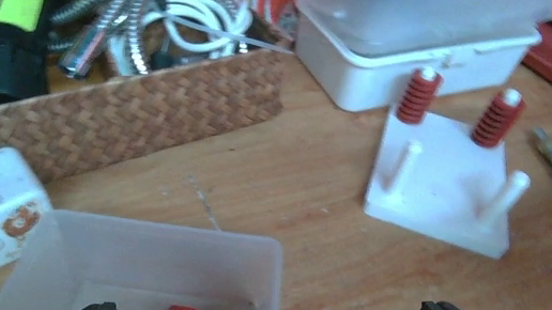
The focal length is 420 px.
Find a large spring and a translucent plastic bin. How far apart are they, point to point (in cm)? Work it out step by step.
Large spring: pixel (507, 106), depth ~ 38.8 cm
Translucent plastic bin: pixel (81, 259), depth ~ 27.8 cm
Difference across the image ~ 37.1 cm
Depth difference = 38.8 - 27.8 = 11.0 cm
Straight-line distance = sqrt(difference across the image**2 + depth difference**2) = sqrt(37.1**2 + 11.0**2) = 38.7 cm
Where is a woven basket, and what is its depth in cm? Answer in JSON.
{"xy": [98, 125], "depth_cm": 33.3}
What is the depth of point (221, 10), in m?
0.390
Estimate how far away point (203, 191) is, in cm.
36.7
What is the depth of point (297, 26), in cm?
51.3
